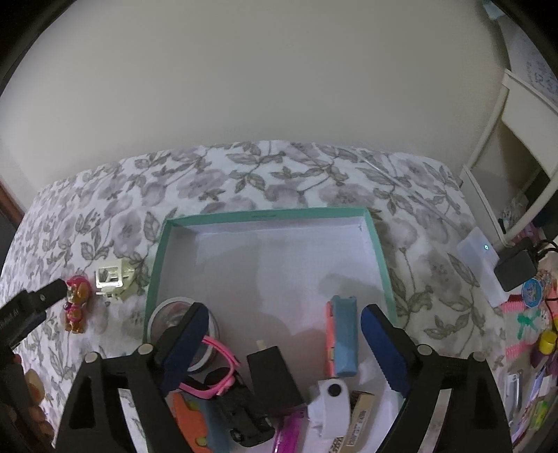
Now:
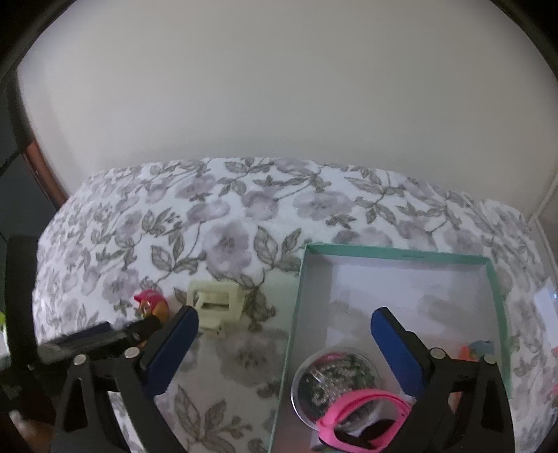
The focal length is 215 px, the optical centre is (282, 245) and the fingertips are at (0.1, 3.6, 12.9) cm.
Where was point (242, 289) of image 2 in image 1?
[133, 263]
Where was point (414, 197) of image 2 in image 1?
[294, 161]
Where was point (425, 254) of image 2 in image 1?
[277, 212]
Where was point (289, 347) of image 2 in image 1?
[147, 301]
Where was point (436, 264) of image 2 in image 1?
[292, 221]
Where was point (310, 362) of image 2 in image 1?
[155, 312]
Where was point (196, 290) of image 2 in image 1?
[100, 269]
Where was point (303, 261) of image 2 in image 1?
[163, 234]
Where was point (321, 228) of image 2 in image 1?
[194, 204]
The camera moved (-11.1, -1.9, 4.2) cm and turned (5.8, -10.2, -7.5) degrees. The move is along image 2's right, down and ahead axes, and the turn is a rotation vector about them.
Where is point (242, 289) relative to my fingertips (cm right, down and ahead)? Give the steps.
In image 1: (133, 263)
Lens distortion: too large to triangulate
Depth by eye: about 21.4 cm
Right of the camera: about -4.1 cm
Down from the camera: about 4.5 cm
Offset = (right, down, depth) - fingertips = (-4.1, 4.5, 21.4) - (0.1, 3.6, 12.9) = (-4.2, 0.9, 8.5) cm
Between the fingers? no
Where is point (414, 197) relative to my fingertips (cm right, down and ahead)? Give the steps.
In image 1: (294, 161)
Lens distortion: too large to triangulate
Depth by eye: about 27.3 cm
Right of the camera: about 19.8 cm
Down from the camera: about -7.2 cm
Offset = (right, down, depth) - fingertips = (19.8, -7.2, 27.3) - (0.1, 3.6, 12.9) = (19.7, -10.8, 14.4) cm
Between the fingers? no
